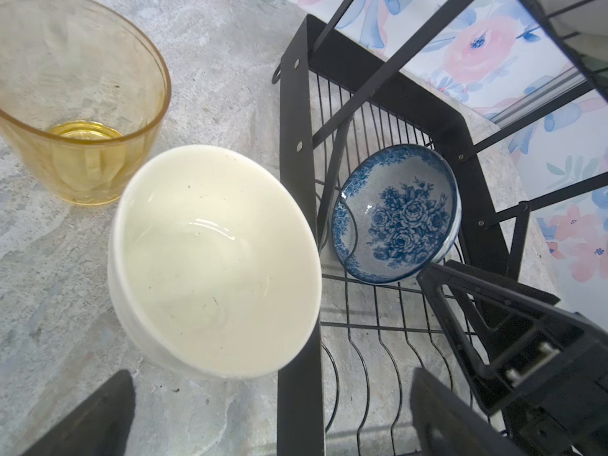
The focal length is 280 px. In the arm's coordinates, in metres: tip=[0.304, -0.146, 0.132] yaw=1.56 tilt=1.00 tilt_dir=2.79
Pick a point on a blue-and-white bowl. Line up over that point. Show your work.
Blue-and-white bowl: at (394, 213)
Going straight down, the gripper lands at: (238, 382)
Error right in the image ≈ 0.178 m
Error up in the image ≈ 0.136 m
Image right, in the arm's axes = (cos(yaw), sin(yaw)) = (cos(1.56), sin(1.56)) = (0.011, 1.000)
Image up, in the arm's axes = (-sin(yaw), cos(yaw)) = (-1.000, 0.011)
Move = error right * image right + error up * image up = 0.178 * (0.011, 1.000) + 0.136 * (-1.000, 0.011) = (-0.134, 0.179) m
New position = tip + move = (0.304, -0.146) + (-0.134, 0.179) = (0.170, 0.033) m
Length of the move = sqrt((-0.134)^2 + 0.179^2) = 0.224 m
Already lined up (within 0.02 m)? 0.224 >= 0.02, so no
